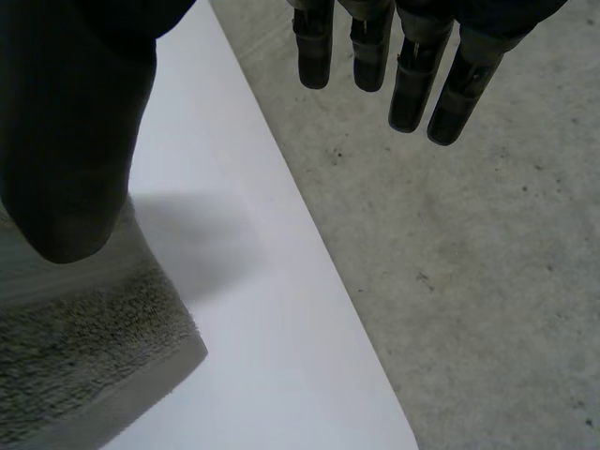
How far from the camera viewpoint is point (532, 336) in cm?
45.3

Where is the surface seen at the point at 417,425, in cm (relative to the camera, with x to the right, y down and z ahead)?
(17.3, 29.0, 52.3)

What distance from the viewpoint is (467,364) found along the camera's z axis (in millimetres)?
487

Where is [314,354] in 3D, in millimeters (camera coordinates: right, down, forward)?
(20, 146, 405)

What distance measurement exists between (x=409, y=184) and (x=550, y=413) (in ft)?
1.10

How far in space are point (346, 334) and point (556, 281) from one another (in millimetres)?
261

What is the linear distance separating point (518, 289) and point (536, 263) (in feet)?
0.12

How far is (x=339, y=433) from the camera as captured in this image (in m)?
0.37

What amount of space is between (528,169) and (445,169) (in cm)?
9.2

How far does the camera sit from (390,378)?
530mm

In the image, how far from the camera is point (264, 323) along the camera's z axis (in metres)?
0.37

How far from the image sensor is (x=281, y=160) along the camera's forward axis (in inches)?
21.45

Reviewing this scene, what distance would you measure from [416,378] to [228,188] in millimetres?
369

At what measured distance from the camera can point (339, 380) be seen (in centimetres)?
42.2

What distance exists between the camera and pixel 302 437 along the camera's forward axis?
0.33 m

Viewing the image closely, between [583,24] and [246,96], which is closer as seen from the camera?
[583,24]

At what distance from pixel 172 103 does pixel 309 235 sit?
0.25 metres

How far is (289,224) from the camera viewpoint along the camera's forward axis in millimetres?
487

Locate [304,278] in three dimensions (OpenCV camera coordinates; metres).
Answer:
(0.009, 0.071, 0.461)
